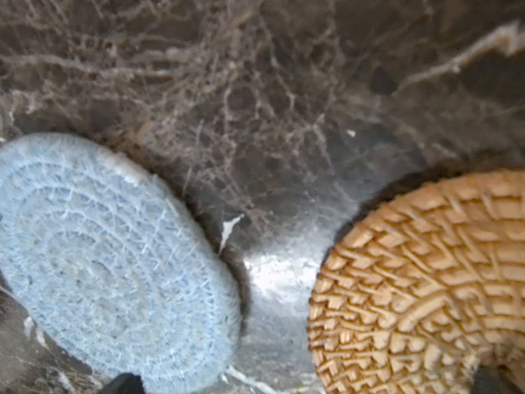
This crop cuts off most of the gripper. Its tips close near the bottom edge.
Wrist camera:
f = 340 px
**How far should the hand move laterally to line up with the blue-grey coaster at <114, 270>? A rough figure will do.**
Left: 7cm

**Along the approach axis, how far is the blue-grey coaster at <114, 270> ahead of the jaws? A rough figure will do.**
Around 3cm

